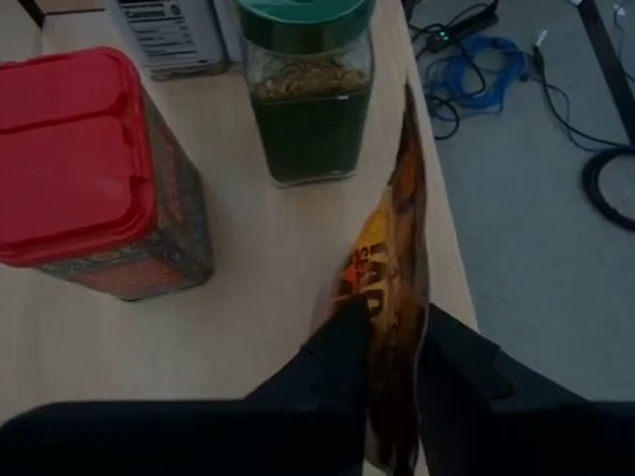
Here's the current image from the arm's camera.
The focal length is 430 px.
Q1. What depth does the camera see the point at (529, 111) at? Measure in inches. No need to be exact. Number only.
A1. 51

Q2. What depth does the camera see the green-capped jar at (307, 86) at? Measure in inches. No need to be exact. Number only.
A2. 5

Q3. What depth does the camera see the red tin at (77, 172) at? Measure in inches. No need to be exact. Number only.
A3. 5

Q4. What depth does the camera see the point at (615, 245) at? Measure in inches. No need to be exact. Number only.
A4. 45

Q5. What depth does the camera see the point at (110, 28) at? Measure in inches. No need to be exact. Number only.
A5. 9

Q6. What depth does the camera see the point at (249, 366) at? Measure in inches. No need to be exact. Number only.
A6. 7

